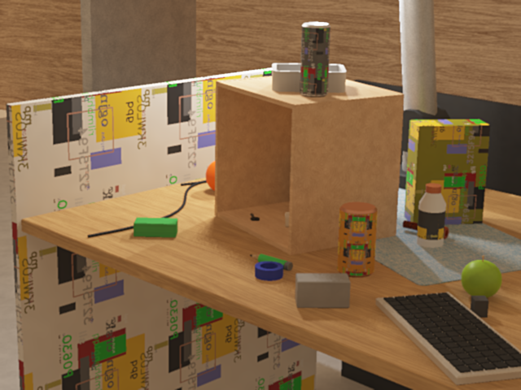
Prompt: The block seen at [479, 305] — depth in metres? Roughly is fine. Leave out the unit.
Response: 1.6

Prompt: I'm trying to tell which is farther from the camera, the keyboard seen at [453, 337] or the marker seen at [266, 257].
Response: marker

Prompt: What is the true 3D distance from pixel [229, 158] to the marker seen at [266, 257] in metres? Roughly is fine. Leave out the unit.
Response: 0.3

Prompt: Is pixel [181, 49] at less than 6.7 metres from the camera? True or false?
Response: true

